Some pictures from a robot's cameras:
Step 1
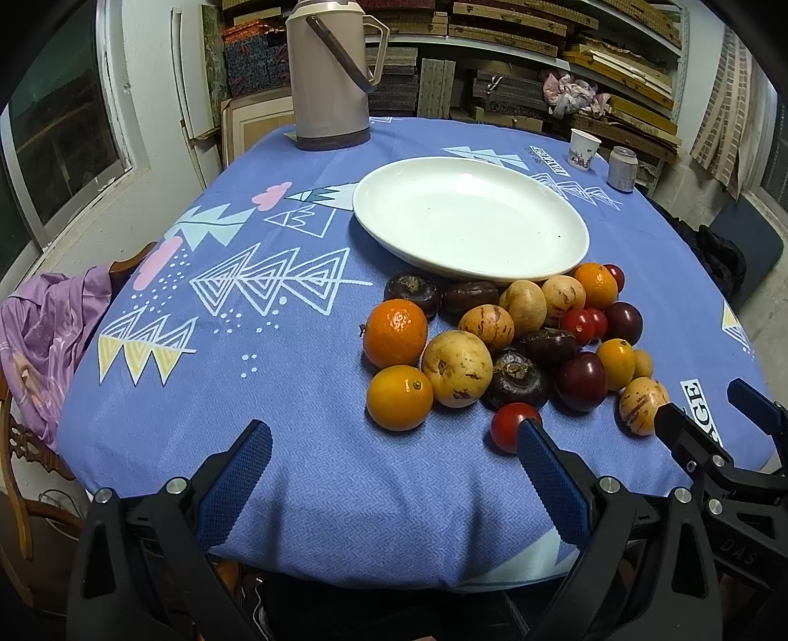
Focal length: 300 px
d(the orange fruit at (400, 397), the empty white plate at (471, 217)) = 24.4 cm
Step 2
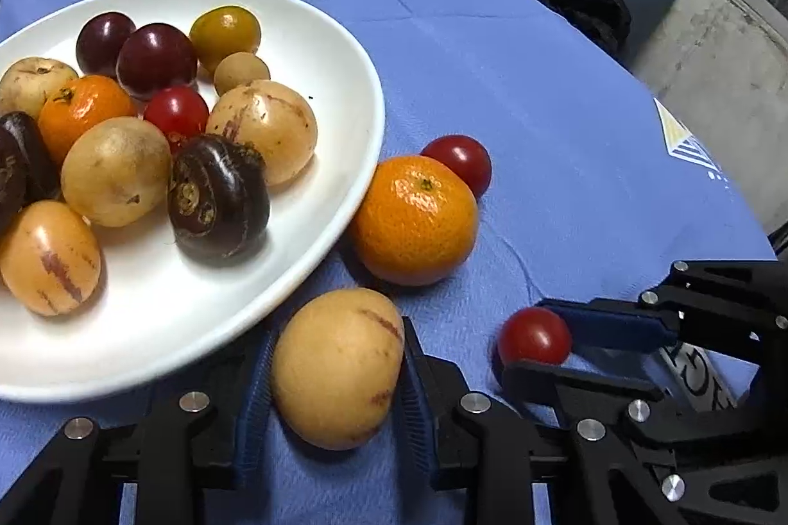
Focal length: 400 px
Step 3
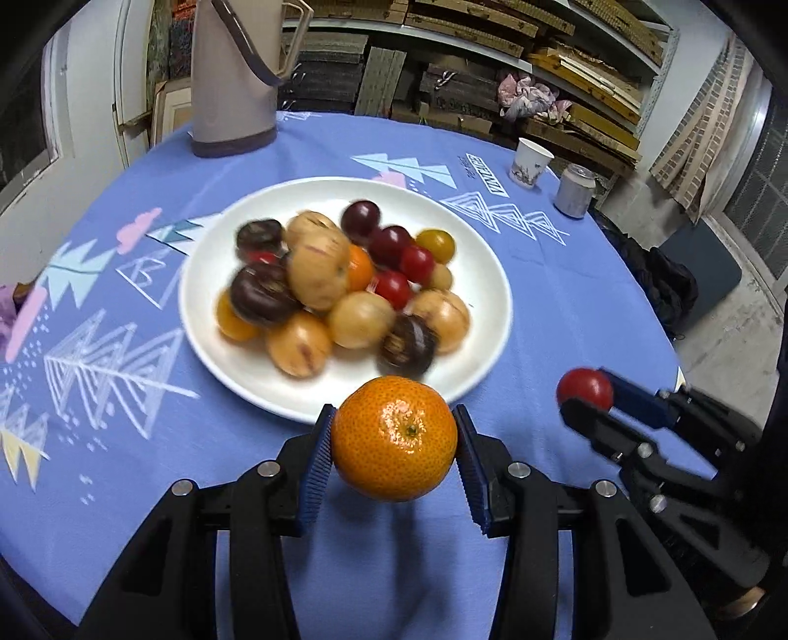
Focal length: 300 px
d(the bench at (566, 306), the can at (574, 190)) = 27.4 cm
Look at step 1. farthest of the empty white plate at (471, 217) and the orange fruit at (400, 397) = the empty white plate
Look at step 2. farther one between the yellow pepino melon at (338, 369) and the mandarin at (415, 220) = the mandarin
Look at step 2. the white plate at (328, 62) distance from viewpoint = 18.7 cm
